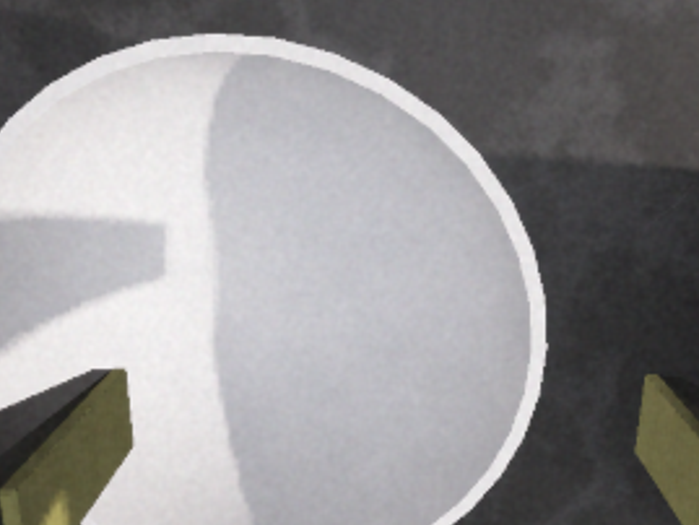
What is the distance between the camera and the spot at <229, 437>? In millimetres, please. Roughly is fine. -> 183 millimeters
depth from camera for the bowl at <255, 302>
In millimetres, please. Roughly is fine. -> 186 millimeters
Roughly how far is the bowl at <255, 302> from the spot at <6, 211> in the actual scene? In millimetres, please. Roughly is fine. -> 69 millimeters
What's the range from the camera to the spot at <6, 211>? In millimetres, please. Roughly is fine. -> 140 millimeters
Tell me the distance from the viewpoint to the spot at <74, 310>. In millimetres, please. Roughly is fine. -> 167 millimeters
